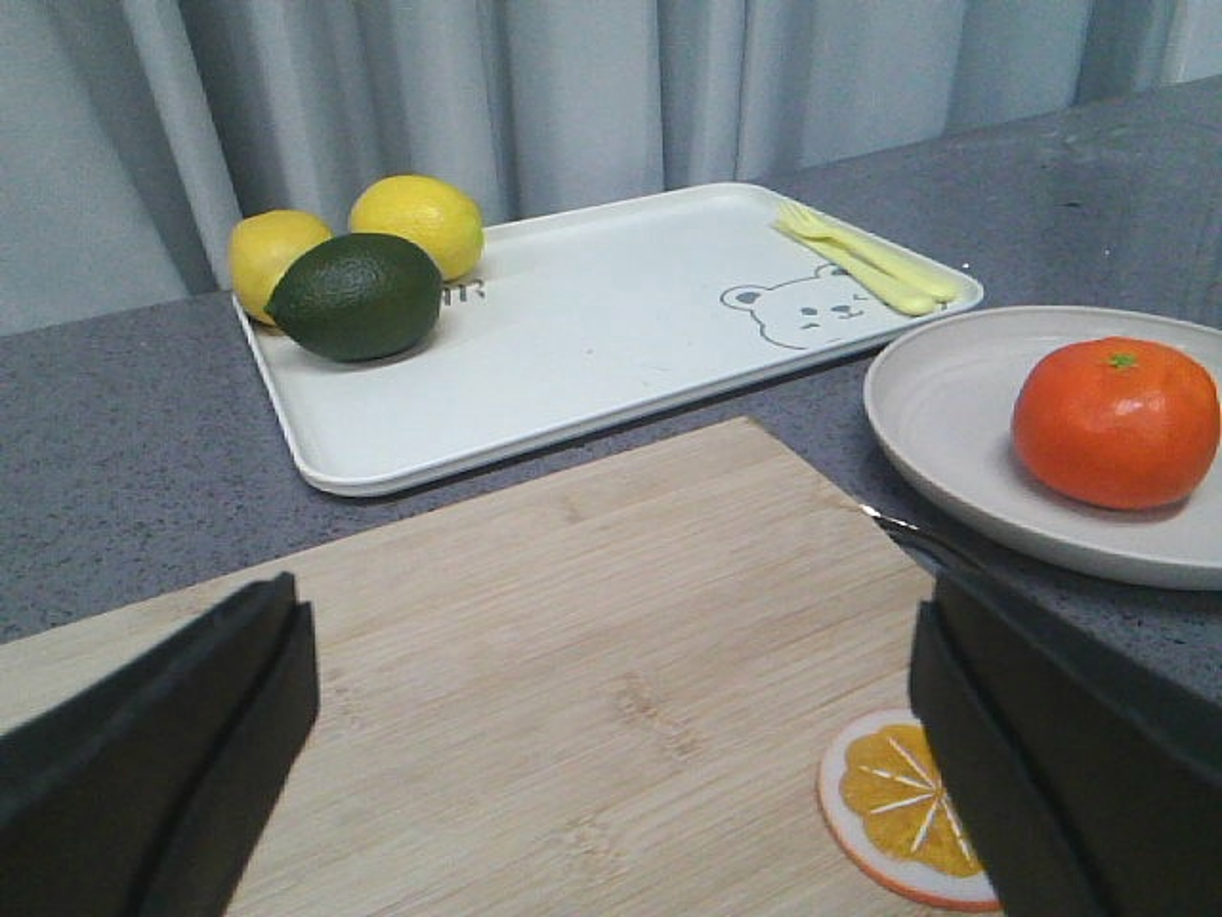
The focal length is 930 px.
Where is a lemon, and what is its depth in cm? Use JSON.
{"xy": [422, 209], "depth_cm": 54.4}
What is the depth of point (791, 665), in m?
0.28
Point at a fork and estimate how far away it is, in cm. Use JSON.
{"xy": [799, 220], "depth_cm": 63.5}
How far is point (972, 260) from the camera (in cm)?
59.5
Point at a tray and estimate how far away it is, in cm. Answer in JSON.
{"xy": [625, 310], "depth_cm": 54.1}
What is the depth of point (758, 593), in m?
0.31
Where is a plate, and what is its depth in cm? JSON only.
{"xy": [944, 383], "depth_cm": 44.4}
